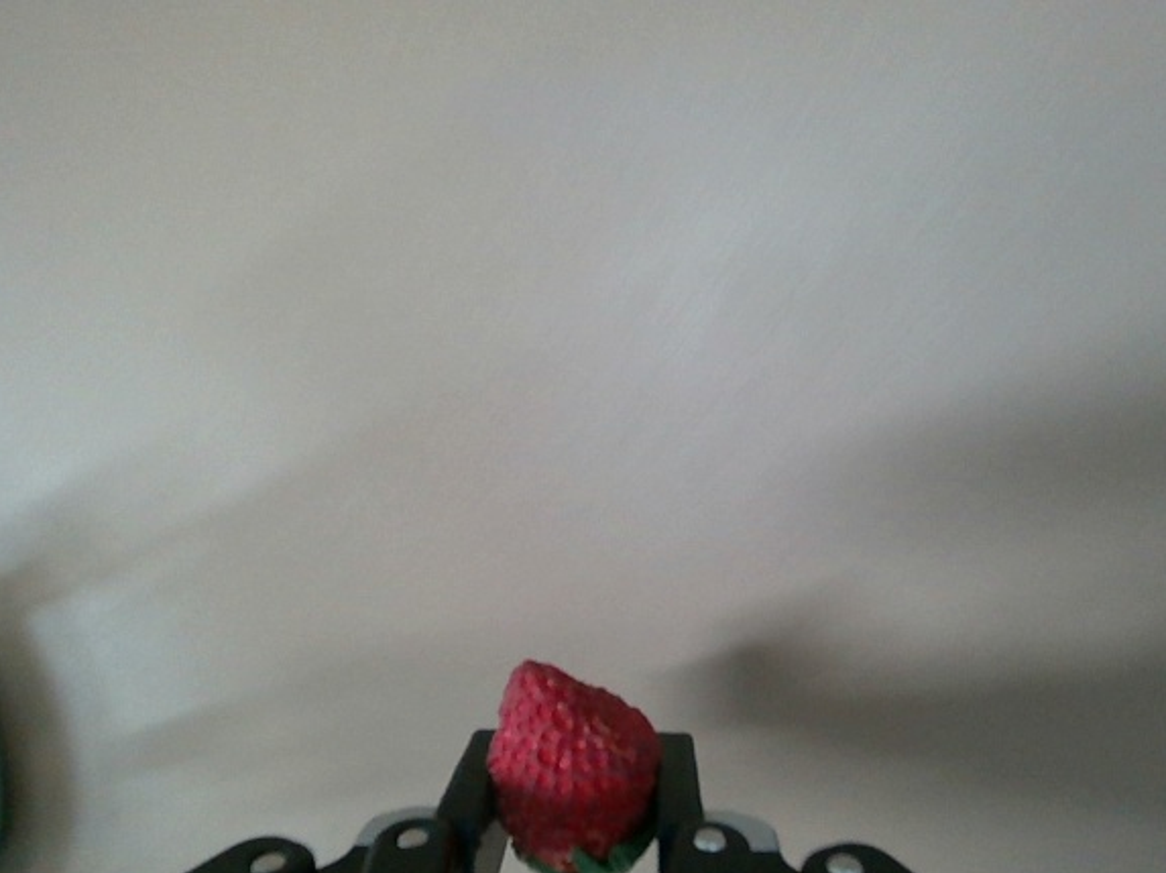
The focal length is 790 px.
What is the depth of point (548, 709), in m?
0.137
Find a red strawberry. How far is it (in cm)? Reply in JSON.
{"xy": [572, 753], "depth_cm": 13.3}
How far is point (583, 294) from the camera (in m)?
0.202
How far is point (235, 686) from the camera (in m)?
0.284
